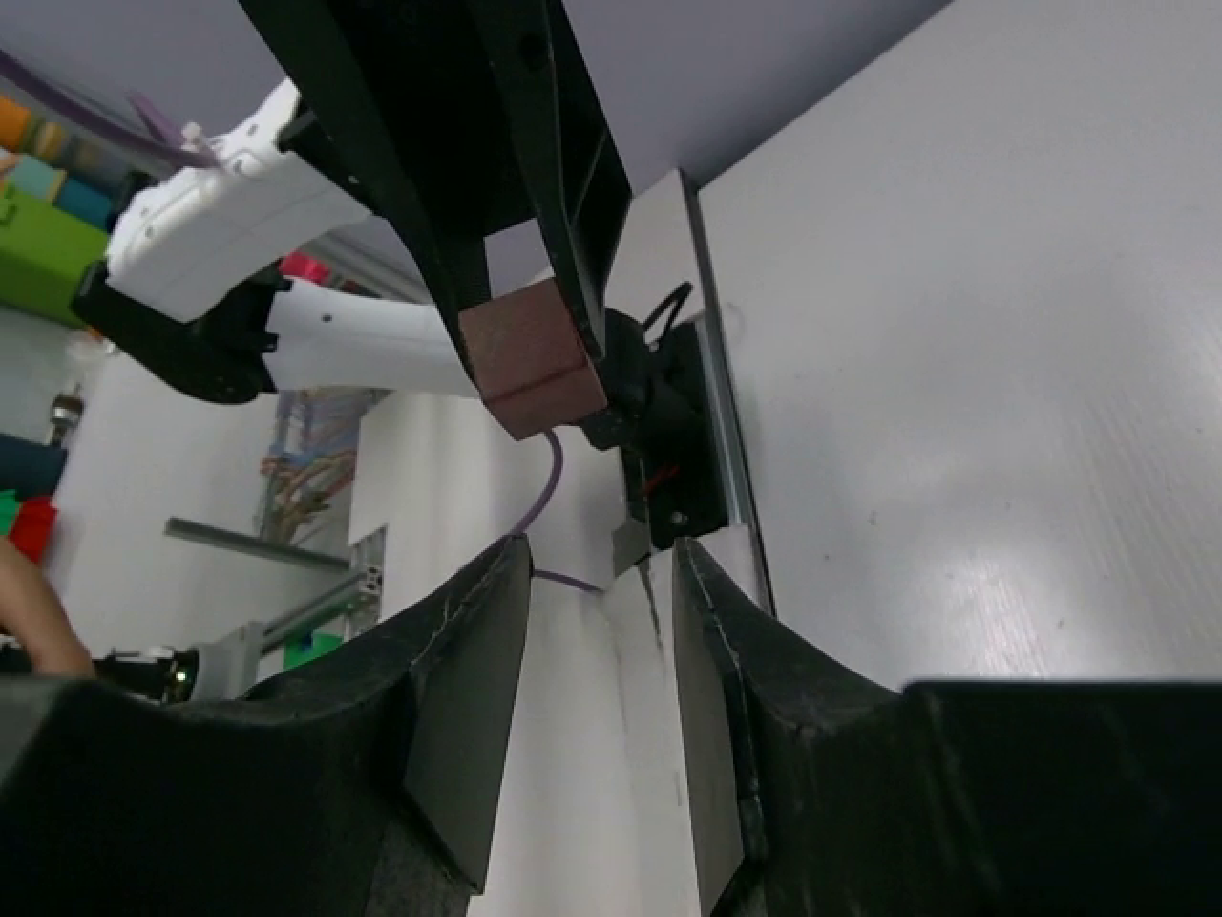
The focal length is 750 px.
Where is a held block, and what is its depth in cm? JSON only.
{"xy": [533, 362], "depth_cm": 20.0}
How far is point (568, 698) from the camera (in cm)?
63.6
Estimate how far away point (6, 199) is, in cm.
246.5
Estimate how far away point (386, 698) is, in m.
0.070
